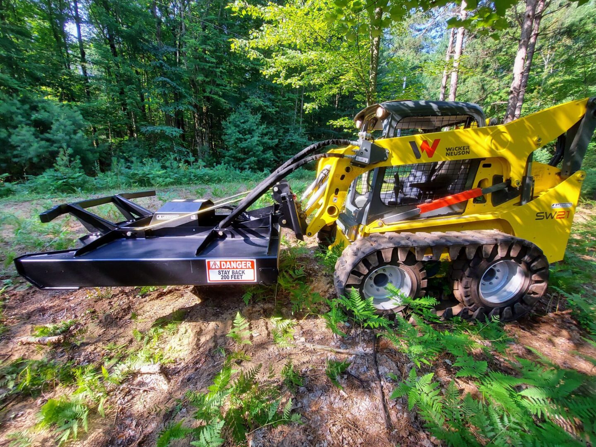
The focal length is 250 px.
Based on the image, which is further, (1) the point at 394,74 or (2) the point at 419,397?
(1) the point at 394,74

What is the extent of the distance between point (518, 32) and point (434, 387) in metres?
18.4

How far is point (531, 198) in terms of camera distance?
3006 millimetres

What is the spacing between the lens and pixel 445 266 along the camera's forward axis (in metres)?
3.33

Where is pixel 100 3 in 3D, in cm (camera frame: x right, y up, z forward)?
(-1084, 1204, 1371)

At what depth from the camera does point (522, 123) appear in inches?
107

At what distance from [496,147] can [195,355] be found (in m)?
3.67

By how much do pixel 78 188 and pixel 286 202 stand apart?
29.3ft

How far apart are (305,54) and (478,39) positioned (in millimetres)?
13582

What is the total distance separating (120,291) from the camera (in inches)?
122

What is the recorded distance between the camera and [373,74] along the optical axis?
8.54 metres

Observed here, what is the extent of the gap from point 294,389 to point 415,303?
52.9 inches

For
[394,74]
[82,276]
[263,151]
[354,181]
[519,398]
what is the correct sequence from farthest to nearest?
[263,151]
[394,74]
[354,181]
[82,276]
[519,398]

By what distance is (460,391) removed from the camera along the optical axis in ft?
6.41

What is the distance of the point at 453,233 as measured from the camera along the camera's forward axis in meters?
2.69

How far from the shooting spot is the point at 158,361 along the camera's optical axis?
7.13ft

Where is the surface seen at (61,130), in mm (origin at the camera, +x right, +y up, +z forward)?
(-8974, 3519, 9469)

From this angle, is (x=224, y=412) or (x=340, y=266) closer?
(x=224, y=412)

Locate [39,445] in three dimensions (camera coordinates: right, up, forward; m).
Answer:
(-1.61, -1.38, 1.55)

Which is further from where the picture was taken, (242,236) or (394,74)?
(394,74)

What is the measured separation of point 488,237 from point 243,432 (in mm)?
2775

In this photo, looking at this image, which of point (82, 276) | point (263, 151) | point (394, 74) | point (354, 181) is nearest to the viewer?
point (82, 276)

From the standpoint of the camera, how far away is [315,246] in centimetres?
459
